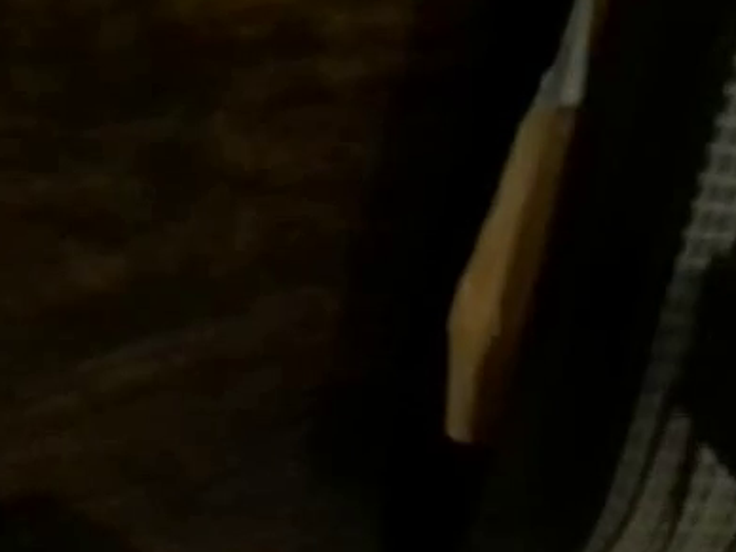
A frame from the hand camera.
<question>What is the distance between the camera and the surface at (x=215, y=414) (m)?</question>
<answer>Close to 0.180 m.</answer>
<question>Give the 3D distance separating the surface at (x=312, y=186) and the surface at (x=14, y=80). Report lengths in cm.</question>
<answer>approx 4.0 cm</answer>
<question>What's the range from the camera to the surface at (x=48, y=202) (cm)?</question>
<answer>15.9 cm or so.</answer>
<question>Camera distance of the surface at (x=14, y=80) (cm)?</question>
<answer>About 15.2 cm.</answer>
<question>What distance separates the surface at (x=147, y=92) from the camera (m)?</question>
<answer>That's 0.160 m.</answer>
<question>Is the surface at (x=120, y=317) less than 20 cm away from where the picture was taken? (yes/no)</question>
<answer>yes</answer>
